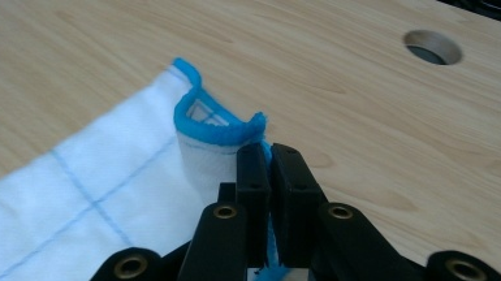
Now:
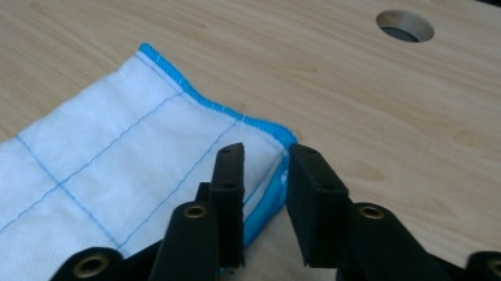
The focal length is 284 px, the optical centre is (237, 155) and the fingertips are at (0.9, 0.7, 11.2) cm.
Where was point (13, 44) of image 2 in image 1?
[39, 54]
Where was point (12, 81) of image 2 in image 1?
[39, 92]
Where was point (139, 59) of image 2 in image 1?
[173, 74]
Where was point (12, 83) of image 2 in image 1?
[39, 95]
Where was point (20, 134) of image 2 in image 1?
[55, 148]
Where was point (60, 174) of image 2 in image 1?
[96, 193]
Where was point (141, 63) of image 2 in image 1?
[174, 78]
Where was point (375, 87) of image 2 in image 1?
[404, 111]
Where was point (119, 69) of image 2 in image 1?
[151, 84]
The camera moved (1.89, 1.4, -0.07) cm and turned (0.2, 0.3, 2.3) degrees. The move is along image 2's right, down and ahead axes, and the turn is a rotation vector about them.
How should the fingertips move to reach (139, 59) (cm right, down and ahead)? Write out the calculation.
Match in image 1: (173, 74)
Lens distortion: small
With the camera's turn undone = (173, 74) rotated by (-0.2, -0.3, -2.3) degrees = (168, 78)
Parallax in x = 168 - 139 = 29 px
Pixels from centre = 168 - 237 = -69 px
Depth = (focal length * move right - pixels from centre * move ahead) / parallax = (284 * 1.89 - (-69) * (-0.07)) / 29 = (536.76 - 4.83) / 29 = 531.93 / 29 = 18.3 cm
Right of the camera = (x - centre x) * depth / focal length = (139 - 237) * 18.3 / 284 = -6.3 cm
Down from the camera = (y - centre y) * depth / focal length = (59 - 155) * 18.3 / 284 = -6.2 cm
Offset = (right, down, depth) - fingertips = (-6.3, -6.2, 18.3) - (0.9, 0.7, 11.2) = (-7.2, -6.9, 7.1) cm
Between the fingers? no
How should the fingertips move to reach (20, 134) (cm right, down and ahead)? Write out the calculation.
Match in image 1: (55, 148)
Lens distortion: small
With the camera's turn undone = (55, 148) rotated by (-0.2, -0.3, -2.3) degrees = (53, 156)
Parallax in x = 53 - 20 = 33 px
Pixels from centre = 53 - 237 = -184 px
Depth = (focal length * move right - pixels from centre * move ahead) / parallax = (284 * 1.89 - (-184) * (-0.07)) / 33 = (536.76 - 12.88) / 33 = 523.88 / 33 = 15.9 cm
Right of the camera ≈ -12.3 cm
Down from the camera ≈ -1.2 cm
Offset = (right, down, depth) - fingertips = (-12.3, -1.2, 15.9) - (0.9, 0.7, 11.2) = (-13.2, -1.9, 4.7) cm
Between the fingers? no
